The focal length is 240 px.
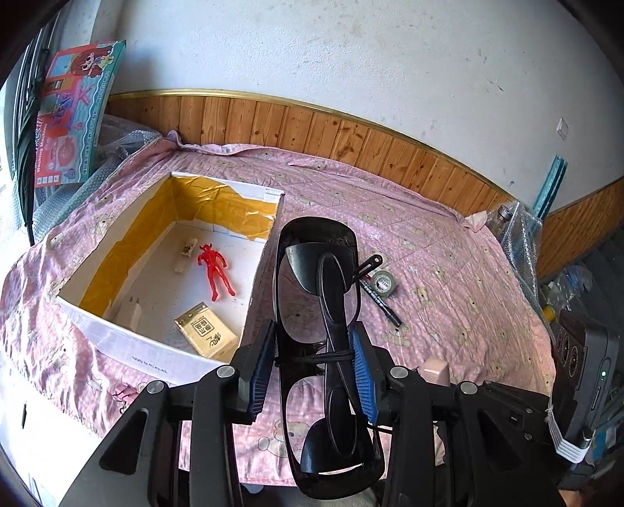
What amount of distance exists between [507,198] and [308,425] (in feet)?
3.835

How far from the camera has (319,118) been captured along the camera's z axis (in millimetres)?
664

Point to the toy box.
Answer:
(67, 117)

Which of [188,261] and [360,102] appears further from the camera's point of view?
[360,102]

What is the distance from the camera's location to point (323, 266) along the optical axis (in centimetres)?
11.5

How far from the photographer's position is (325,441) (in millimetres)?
84

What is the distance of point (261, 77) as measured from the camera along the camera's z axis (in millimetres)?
564

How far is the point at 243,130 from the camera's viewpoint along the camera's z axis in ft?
2.247

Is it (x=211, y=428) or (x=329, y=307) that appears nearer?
(x=211, y=428)

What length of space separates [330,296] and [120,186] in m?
0.678

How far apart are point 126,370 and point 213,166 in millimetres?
589

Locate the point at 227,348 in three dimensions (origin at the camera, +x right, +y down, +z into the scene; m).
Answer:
(-0.108, 0.109, 0.281)

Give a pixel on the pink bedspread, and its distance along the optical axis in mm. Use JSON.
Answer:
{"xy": [447, 273], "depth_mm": 571}

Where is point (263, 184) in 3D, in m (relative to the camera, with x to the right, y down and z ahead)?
(-0.135, -0.220, 0.627)

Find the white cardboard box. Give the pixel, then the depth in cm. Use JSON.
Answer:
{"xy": [155, 357], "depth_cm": 18.8}

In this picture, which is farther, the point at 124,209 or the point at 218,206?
the point at 218,206

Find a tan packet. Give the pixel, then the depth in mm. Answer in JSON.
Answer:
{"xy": [206, 335], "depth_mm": 278}

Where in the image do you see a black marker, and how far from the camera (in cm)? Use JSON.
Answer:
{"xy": [380, 300], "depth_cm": 42.5}

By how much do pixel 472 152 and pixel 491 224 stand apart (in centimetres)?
30.7

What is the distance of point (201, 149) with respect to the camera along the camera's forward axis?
0.683 m

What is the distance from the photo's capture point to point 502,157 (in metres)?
0.682

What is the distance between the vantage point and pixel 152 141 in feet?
1.779
